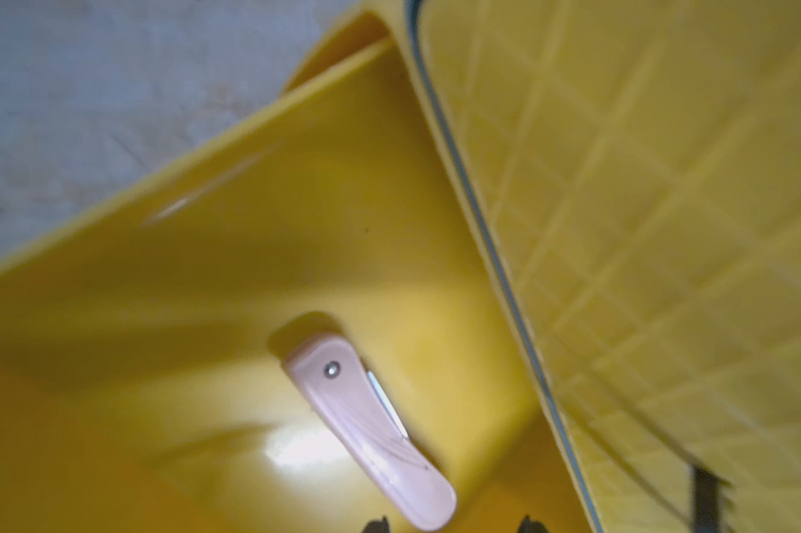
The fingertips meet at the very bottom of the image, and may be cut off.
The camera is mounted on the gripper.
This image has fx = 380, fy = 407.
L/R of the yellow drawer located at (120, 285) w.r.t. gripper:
left
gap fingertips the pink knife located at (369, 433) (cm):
5.1
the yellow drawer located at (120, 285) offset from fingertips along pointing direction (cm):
3.1
